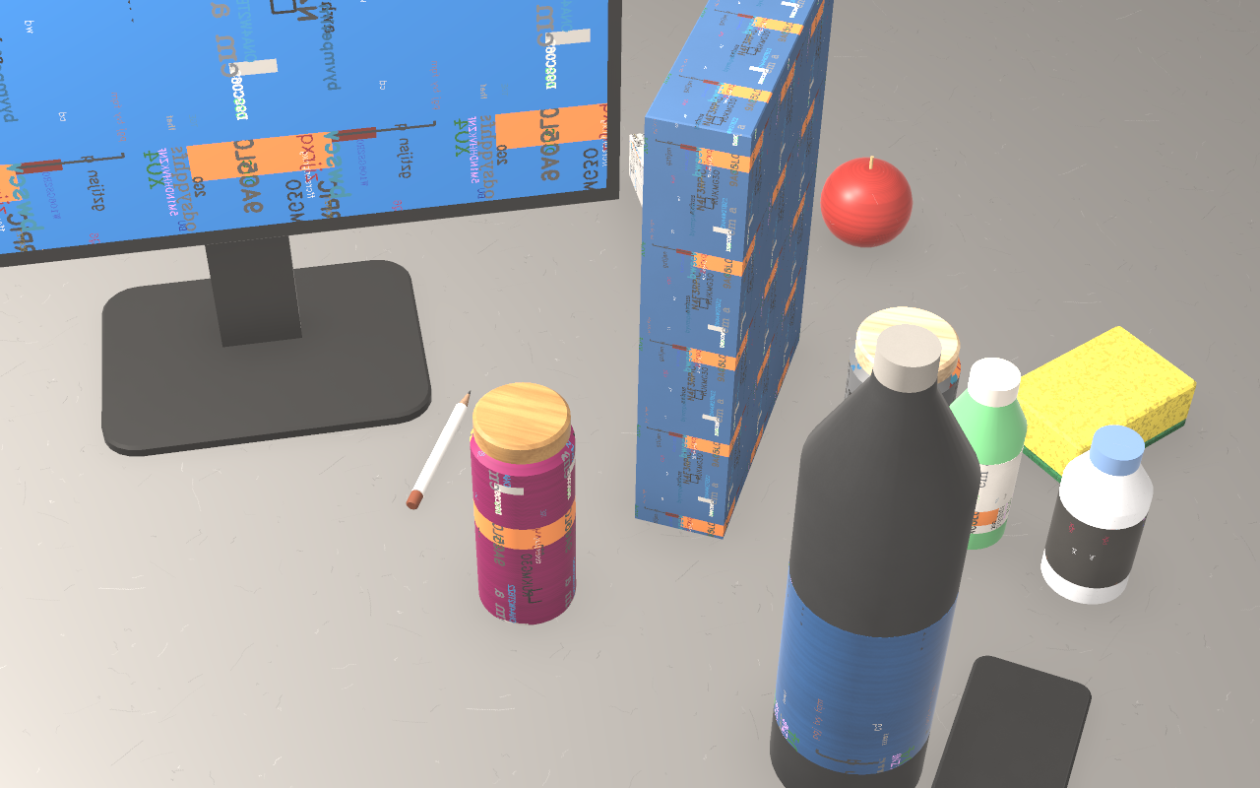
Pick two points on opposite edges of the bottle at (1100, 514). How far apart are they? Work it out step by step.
True span ≈ 5.3 cm
Edge pixels: (1055, 503), (1144, 525)
Span in pixels = √((1144 − 1055)² + (525 − 503)²) = 92 px
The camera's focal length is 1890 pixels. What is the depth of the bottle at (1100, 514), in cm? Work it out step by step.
Depth = focal length × true span / span in pixels = 1890 × 5.3 / 92 = 108.9 cm
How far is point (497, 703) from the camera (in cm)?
110.3
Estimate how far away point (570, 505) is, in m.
1.094
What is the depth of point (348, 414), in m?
1.266
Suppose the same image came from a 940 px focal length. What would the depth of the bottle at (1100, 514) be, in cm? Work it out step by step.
Depth = focal length × true span / span in pixels = 940 × 5.3 / 92 = 54.2 cm
